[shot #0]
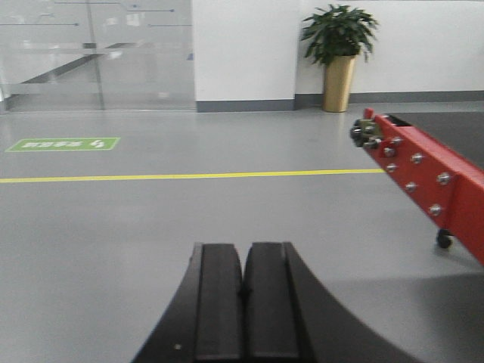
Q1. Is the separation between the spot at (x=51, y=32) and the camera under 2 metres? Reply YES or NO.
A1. NO

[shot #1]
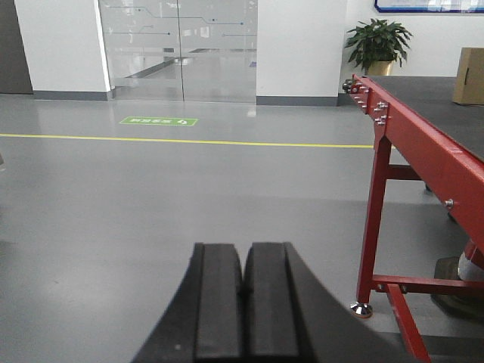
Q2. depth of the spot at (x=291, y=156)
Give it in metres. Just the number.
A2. 2.75

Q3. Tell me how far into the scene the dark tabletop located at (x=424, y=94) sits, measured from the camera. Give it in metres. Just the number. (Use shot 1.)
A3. 1.25

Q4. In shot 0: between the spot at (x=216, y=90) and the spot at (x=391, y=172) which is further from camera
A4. spot at (x=216, y=90)

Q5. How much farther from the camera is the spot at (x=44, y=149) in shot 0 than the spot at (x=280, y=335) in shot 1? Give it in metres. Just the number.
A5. 2.54

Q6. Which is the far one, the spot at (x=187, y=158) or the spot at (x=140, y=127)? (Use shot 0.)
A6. spot at (x=140, y=127)

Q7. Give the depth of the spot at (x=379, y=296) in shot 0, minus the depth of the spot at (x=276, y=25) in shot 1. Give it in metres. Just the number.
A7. -2.60

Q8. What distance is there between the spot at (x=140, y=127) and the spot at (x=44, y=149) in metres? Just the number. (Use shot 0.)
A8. 0.73

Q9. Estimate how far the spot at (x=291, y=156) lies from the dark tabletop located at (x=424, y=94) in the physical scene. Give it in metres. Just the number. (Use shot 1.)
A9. 1.53

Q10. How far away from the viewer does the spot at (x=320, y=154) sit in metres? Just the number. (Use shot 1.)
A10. 2.79

